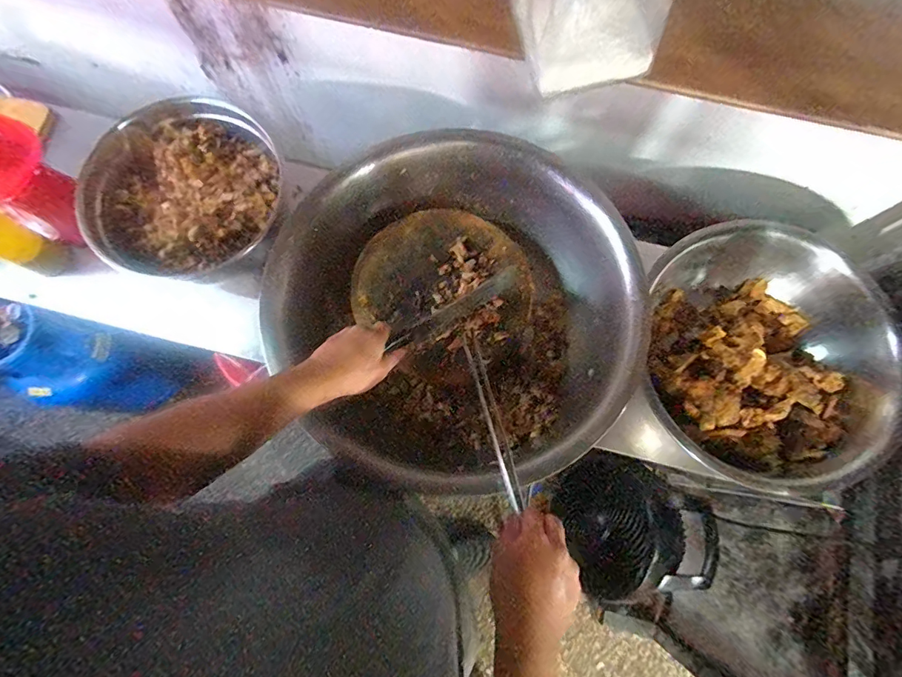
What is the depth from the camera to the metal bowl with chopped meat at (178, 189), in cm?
72.0
